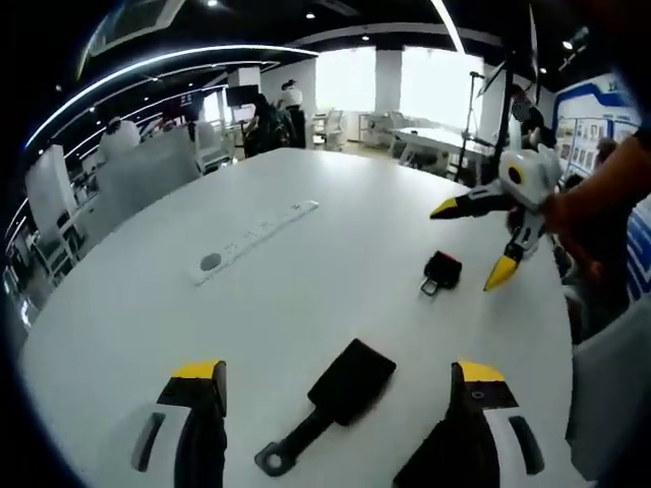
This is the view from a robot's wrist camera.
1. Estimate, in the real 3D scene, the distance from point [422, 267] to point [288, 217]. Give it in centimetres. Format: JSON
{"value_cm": 27.1}
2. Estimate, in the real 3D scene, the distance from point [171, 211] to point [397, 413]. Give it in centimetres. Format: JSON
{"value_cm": 68.6}
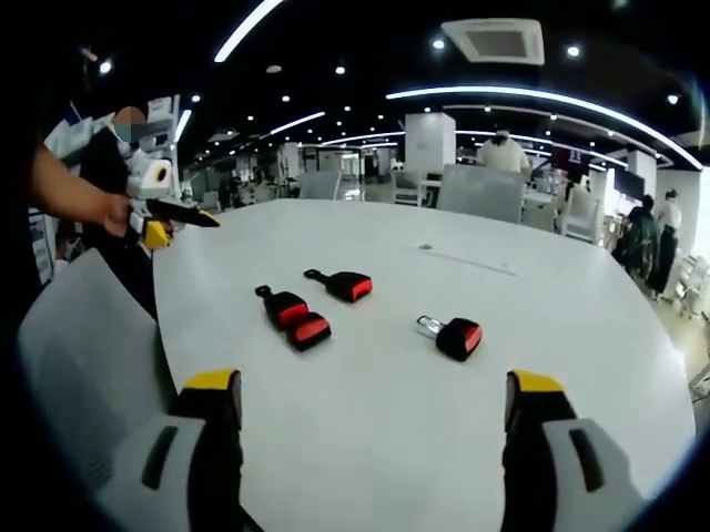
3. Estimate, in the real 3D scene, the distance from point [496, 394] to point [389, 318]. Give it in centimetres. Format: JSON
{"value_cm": 18.1}
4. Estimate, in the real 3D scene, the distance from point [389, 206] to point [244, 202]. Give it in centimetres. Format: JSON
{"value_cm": 565.3}
